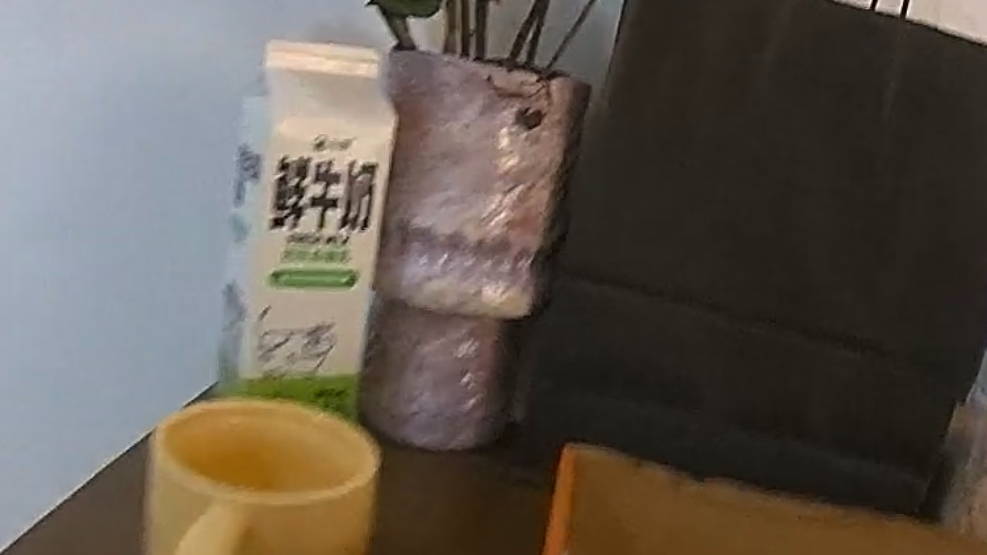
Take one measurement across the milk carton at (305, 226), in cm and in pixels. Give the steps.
Actual size ≈ 8.3 cm
Edge pixels: (232, 217), (377, 235)
Size in the image = sqrt((377 - 232)^2 + (235 - 217)^2) = 146 px
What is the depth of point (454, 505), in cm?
55.4
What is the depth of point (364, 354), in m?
0.628
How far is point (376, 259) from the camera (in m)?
0.575
